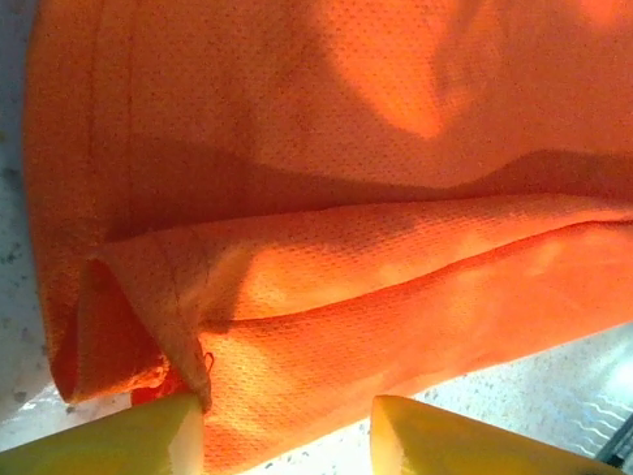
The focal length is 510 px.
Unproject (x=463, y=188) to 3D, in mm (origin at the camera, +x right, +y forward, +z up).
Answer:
(46, 164, 16)

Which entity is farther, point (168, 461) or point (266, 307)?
point (266, 307)

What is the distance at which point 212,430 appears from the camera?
115mm

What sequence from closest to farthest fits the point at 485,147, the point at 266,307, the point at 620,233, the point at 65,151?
the point at 65,151, the point at 266,307, the point at 485,147, the point at 620,233

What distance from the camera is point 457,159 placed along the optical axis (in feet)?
0.520

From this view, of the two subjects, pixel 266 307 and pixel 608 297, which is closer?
pixel 266 307

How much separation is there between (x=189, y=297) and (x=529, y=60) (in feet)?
0.472

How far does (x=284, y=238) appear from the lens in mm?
108

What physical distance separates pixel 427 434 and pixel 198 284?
1.88 inches

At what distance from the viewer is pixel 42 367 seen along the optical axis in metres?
0.092

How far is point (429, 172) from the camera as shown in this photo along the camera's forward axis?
0.150 m

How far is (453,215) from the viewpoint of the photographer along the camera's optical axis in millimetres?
141

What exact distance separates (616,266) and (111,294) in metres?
0.209

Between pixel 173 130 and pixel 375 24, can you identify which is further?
pixel 375 24

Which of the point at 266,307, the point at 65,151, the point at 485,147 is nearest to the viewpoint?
the point at 65,151

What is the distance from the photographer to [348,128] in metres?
0.123

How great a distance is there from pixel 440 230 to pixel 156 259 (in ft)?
0.252

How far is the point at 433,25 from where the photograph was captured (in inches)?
5.24

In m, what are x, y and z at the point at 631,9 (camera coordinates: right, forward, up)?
(0.124, 0.208, 0.090)

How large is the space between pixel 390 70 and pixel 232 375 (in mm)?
83

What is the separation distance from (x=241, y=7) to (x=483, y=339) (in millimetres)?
146

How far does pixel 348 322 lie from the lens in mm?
132

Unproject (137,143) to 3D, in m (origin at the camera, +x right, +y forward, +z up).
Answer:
(-0.033, 0.092, 0.017)
